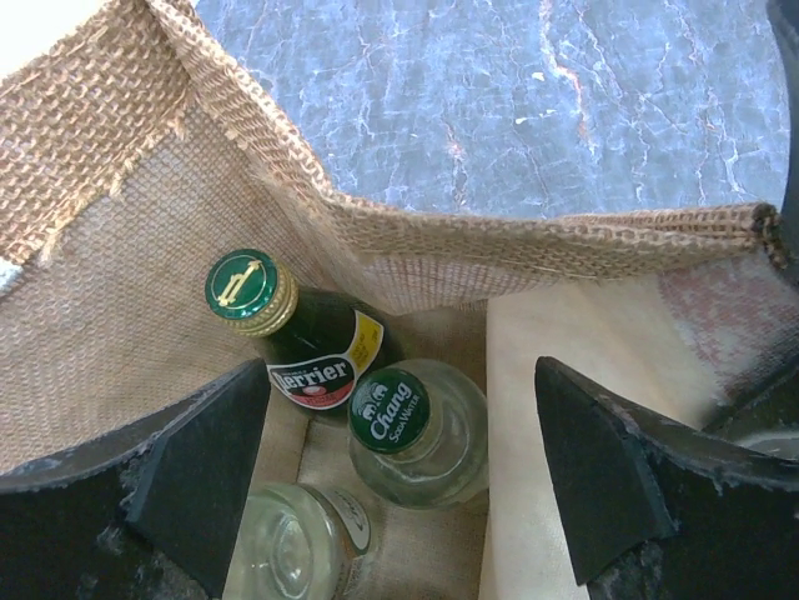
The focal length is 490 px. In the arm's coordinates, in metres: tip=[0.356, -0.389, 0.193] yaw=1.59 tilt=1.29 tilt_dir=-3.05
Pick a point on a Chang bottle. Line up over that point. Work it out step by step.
Chang bottle: pixel (390, 410)
Going straight down, the gripper lands at: (402, 365)
Offset right in the picture ≈ -0.004 m
Offset up in the picture ≈ -0.014 m
Picture right, in the arm's axes = (cos(yaw), sin(yaw)) = (cos(1.59), sin(1.59)) = (-0.019, 1.000)
Picture up, in the arm's axes = (-sin(yaw), cos(yaw)) = (-1.000, -0.019)
Move = offset right × picture right + offset up × picture up = -0.004 × (-0.019, 1.000) + (-0.014) × (-1.000, -0.019) = (0.014, -0.004) m
Target = tip + move = (0.356, -0.389) + (0.014, -0.004) = (0.370, -0.393) m
Distance to move = √(0.014² + (-0.004)²) = 0.015 m
Lined up before moving (within 0.02 m)? 0.015 < 0.02, so yes
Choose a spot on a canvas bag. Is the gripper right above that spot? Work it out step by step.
Canvas bag: pixel (114, 276)
Going straight down, the gripper lands at: (402, 365)
Offset right in the picture ≈ -0.076 m
Offset up in the picture ≈ 0.020 m
Picture right, in the arm's axes = (cos(yaw), sin(yaw)) = (cos(1.59), sin(1.59)) = (-0.019, 1.000)
Picture up, in the arm's axes = (-sin(yaw), cos(yaw)) = (-1.000, -0.019)
Move = offset right × picture right + offset up × picture up = -0.076 × (-0.019, 1.000) + 0.020 × (-1.000, -0.019) = (-0.019, -0.076) m
Target = tip + move = (0.356, -0.389) + (-0.019, -0.076) = (0.337, -0.465) m
Distance to move = √((-0.019)² + (-0.076)²) = 0.078 m
Lined up (within 0.02 m)? 0.078 ≥ 0.02, so no
